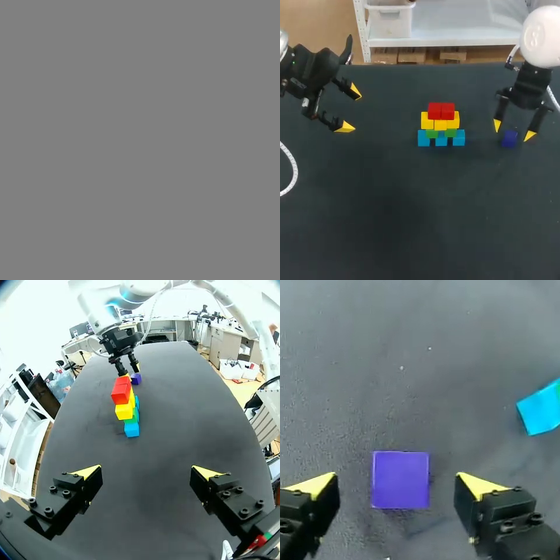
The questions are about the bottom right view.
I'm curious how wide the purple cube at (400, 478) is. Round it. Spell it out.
three centimetres
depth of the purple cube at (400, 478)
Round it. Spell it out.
ten centimetres
